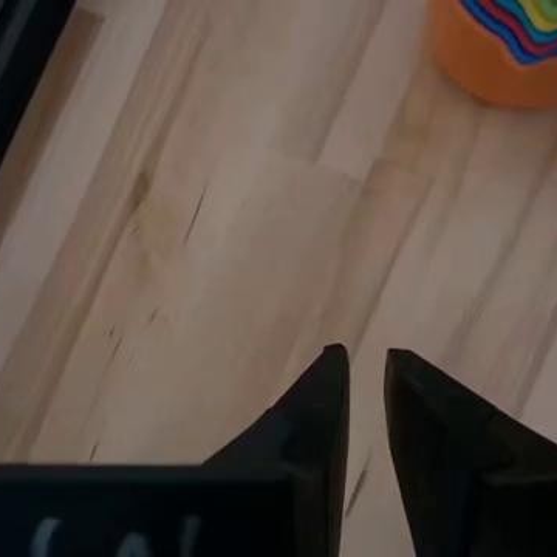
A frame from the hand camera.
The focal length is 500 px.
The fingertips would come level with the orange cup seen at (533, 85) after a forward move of 101 millimetres.
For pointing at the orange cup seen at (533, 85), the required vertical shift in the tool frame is up.
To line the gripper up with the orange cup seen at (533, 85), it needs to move 65 millimetres right.
